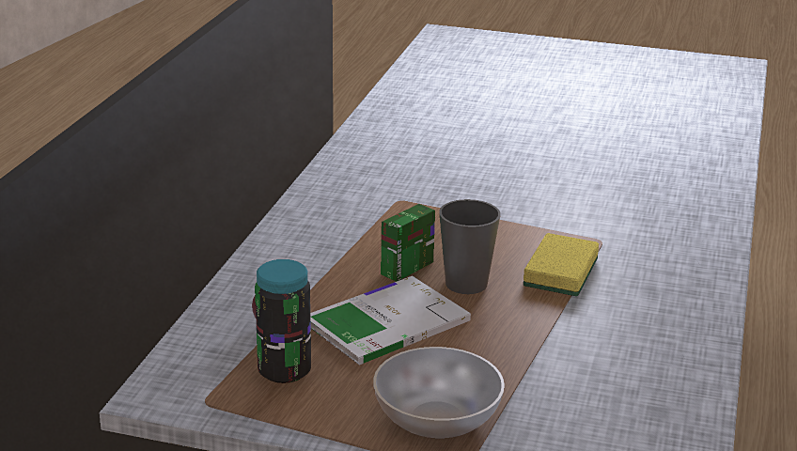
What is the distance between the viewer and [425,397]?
57.84 inches

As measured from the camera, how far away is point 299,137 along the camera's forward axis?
2.643m

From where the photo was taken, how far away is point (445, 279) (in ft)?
5.650

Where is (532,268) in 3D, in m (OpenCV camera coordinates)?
(0.175, 0.056, 1.701)

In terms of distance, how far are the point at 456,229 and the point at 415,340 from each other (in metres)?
0.155

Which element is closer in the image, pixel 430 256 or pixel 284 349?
pixel 284 349

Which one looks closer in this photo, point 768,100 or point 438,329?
point 438,329

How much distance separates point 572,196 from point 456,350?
1.817ft

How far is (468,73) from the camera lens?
2423 millimetres

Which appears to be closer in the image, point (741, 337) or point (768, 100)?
point (741, 337)

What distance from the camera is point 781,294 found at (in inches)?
125.52

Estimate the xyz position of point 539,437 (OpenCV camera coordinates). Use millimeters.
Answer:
(153, 231, 1420)

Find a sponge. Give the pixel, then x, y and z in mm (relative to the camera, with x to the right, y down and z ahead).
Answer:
[561,264], at (214, 51, 1712)

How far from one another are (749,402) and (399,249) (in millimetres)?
1356

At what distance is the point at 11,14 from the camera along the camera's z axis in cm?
448.3

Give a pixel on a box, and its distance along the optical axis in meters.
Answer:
(407, 241), 1.702 meters

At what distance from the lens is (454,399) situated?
1.467 m

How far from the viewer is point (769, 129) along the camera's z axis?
4.125 meters

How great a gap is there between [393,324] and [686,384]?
35.7cm
